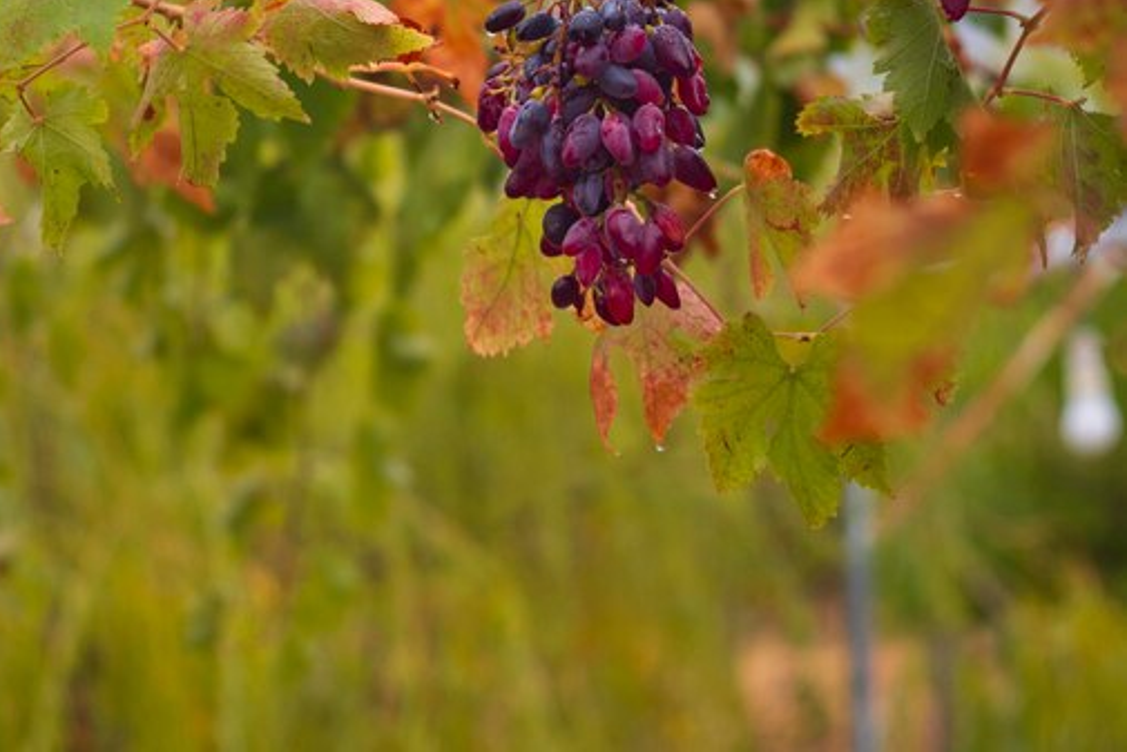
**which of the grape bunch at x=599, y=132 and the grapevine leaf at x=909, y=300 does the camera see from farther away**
grape bunch

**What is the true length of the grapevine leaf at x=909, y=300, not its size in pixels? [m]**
0.10

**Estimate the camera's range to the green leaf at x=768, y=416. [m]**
1.60

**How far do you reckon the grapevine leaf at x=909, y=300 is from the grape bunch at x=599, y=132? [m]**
0.42

